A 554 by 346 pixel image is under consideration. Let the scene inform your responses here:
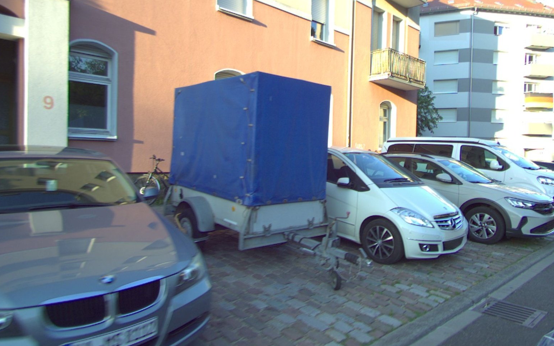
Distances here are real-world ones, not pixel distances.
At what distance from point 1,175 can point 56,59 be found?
352 cm

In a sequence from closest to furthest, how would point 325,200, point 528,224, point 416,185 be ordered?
point 325,200 < point 416,185 < point 528,224

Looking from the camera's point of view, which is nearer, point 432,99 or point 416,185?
point 416,185

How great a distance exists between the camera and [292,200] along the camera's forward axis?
4584 millimetres

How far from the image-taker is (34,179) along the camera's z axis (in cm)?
452

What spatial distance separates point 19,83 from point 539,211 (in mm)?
9617

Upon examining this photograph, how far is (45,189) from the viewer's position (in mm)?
4549

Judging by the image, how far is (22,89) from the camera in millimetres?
6774

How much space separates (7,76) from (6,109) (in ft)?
2.45

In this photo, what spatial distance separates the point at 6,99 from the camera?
27.1 feet

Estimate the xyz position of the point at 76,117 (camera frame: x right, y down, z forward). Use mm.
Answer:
(-4437, -1180, 7743)

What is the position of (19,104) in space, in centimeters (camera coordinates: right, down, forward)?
(-496, -128, 671)

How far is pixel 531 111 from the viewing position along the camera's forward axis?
121 ft

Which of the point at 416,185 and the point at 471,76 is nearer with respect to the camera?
the point at 416,185

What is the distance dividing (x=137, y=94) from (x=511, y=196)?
7.81 m

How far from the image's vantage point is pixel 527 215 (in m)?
6.10

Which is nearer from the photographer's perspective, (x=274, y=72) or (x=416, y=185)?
(x=274, y=72)

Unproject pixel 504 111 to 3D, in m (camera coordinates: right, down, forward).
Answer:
(22.79, -5.98, 36.21)

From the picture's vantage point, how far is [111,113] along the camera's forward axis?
318 inches

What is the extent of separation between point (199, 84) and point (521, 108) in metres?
40.5

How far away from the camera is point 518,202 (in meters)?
6.13

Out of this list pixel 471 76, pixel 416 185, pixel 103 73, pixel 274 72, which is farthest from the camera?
pixel 471 76

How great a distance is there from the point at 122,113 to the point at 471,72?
35908 millimetres
